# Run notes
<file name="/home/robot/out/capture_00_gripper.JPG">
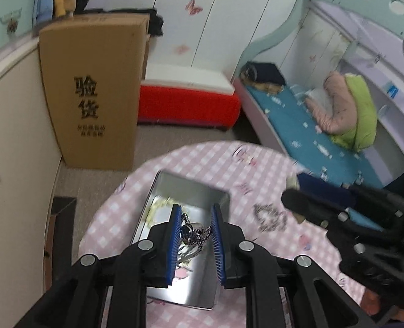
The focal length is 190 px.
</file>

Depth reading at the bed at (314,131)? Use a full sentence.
The depth of the bed at (314,131) is 1219 mm.
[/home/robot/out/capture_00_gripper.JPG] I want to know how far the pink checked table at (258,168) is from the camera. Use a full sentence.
Seen from the camera, the pink checked table at (258,168) lies at a depth of 373 mm.
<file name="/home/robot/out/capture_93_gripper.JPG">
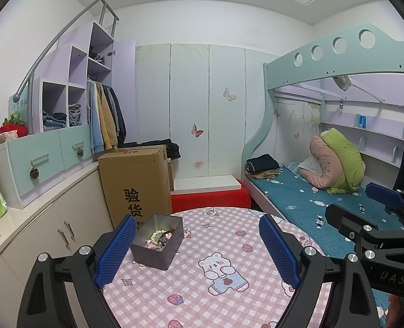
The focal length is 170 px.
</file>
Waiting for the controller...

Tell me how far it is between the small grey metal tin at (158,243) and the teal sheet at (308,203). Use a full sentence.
A straight line from the small grey metal tin at (158,243) to the teal sheet at (308,203) would be 1172 mm long.
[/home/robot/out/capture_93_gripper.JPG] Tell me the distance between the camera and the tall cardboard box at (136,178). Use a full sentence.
The tall cardboard box at (136,178) sits 1027 mm from the camera.
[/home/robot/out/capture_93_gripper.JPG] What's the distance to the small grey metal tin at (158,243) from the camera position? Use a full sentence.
The small grey metal tin at (158,243) appears at a camera distance of 418 mm.
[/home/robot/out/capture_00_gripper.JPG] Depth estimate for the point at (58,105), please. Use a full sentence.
The point at (58,105) lies at roughly 657 mm from the camera.
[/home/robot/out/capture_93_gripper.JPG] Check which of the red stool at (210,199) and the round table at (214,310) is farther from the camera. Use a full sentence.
Between the red stool at (210,199) and the round table at (214,310), the object deeper in the scene is the red stool.
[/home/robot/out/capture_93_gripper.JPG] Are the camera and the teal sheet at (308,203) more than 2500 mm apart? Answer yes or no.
no
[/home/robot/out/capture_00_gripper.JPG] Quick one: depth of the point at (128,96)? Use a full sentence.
The point at (128,96) is at a depth of 737 mm.
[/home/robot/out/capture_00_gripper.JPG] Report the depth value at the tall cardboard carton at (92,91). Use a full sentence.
The camera depth at the tall cardboard carton at (92,91) is 663 mm.
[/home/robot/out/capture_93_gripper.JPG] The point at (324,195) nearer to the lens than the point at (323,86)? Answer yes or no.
yes
